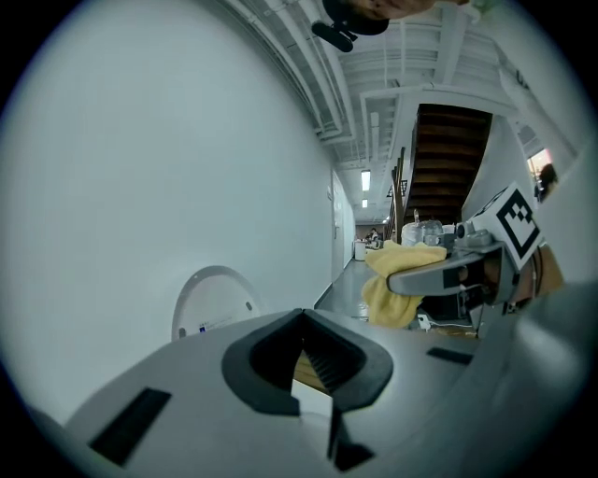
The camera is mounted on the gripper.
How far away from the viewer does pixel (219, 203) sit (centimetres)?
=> The camera is separated from pixel (219, 203) by 50.2 cm.
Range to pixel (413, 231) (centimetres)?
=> Pixel (413, 231) lies at roughly 183.4 cm from the camera.
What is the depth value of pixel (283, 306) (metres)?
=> The z-distance from the camera to pixel (283, 306) is 0.913 m.
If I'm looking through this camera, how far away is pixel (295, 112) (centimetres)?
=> The depth of pixel (295, 112) is 110.9 cm.
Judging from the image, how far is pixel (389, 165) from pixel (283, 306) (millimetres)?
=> The 3D distance between pixel (389, 165) and pixel (283, 306) comes to 3364 mm.
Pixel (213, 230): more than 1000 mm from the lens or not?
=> no
